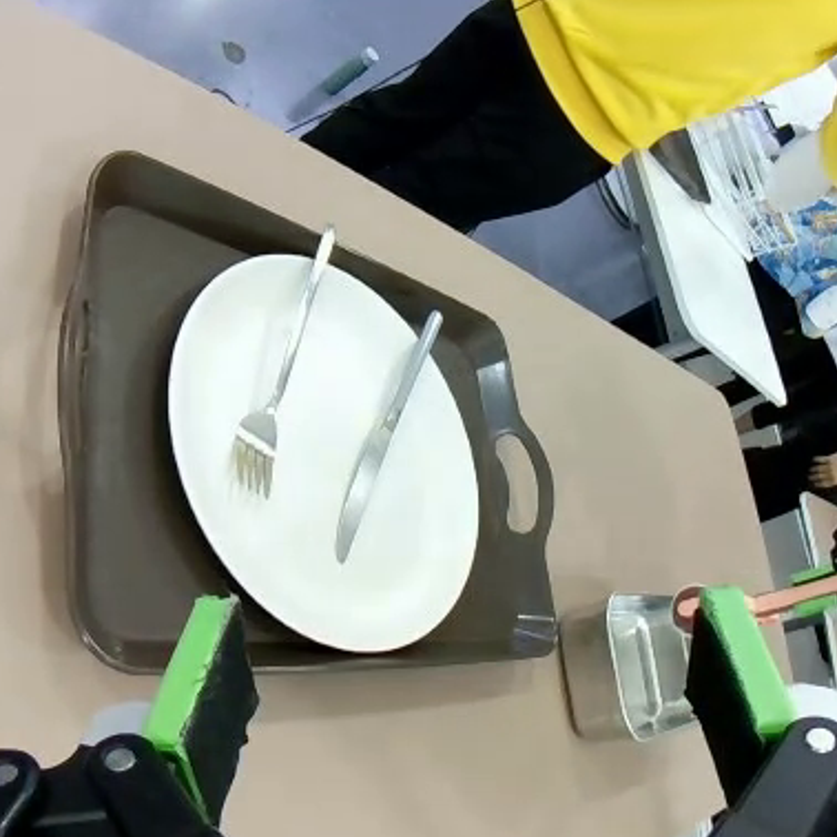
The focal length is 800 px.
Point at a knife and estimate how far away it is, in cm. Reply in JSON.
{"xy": [375, 450], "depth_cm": 52.3}
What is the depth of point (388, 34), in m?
2.582
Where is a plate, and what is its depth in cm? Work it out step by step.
Pixel: (379, 601)
Edge pixels: (230, 268), (416, 640)
Span in the image = √((416 − 230)² + (640 − 268)²) = 416 px
Physical span ≈ 25.2 cm
Depth = focal length × physical span ÷ span in the image = 800 × 25.2 ÷ 416 = 48.5 cm
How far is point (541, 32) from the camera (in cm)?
105.9
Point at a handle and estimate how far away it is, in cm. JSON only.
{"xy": [331, 235], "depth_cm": 51.6}
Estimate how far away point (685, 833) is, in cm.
69.9
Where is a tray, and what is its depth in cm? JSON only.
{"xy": [162, 233], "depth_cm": 45.7}
